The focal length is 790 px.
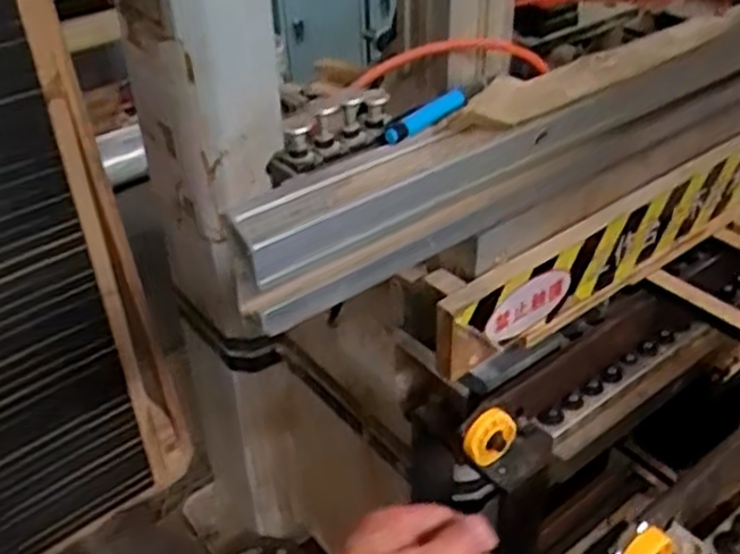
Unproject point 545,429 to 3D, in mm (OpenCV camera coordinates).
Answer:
(185, 161, 833)

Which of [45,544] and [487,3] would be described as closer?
[487,3]

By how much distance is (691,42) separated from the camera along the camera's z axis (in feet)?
2.203

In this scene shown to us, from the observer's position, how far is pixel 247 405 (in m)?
1.502

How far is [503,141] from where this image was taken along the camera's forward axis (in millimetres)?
556

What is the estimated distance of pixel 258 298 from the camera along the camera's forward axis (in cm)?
50.5

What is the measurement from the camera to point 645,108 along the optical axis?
0.675 metres

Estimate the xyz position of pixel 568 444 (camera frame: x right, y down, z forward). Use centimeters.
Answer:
(21.4, 18.1, 85.5)

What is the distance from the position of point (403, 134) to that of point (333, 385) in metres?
0.884

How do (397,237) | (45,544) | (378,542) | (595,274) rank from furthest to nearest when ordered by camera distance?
(45,544) > (595,274) > (397,237) > (378,542)

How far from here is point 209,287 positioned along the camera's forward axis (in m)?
1.305

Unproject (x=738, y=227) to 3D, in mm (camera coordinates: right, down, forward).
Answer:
(422, -57, 904)

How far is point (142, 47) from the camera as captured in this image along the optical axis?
1187 mm

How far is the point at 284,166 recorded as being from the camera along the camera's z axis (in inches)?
20.00

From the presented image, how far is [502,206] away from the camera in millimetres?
610

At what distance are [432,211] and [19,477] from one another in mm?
618

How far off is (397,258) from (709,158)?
0.436 metres

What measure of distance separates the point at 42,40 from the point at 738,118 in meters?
0.679

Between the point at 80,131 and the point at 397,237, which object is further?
the point at 80,131

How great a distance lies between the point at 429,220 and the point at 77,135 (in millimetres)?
385

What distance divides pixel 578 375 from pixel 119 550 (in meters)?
1.411

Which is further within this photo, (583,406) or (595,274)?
(583,406)

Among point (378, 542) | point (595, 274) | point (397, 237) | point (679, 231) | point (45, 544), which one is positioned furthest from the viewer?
point (45, 544)
